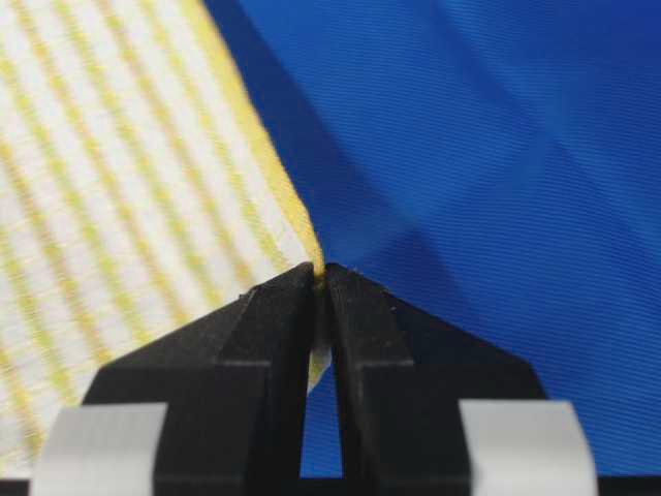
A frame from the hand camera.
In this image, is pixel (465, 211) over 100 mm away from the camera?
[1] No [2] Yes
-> [2]
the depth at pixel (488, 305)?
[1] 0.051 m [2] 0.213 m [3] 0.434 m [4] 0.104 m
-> [2]
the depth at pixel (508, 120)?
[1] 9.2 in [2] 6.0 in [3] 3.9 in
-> [1]
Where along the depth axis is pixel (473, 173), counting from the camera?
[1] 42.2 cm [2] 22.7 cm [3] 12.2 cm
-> [2]
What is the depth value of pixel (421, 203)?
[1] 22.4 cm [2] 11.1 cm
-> [1]
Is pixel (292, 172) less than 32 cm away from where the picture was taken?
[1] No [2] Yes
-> [2]
